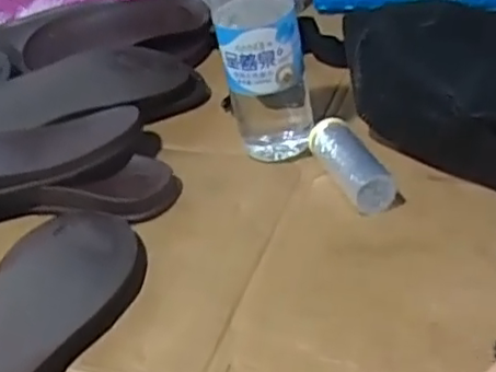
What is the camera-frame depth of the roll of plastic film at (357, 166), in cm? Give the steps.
Edge pixels: (318, 122), (387, 209)
Physical size across the view ~ 8.5 cm
Apparent size = sqrt((387 - 318)**2 + (209 - 122)**2) = 111 px
Focal length ~ 700 px
Distance = focal length * physical size / apparent size = 700 * 8.5 / 111 = 53.6 cm
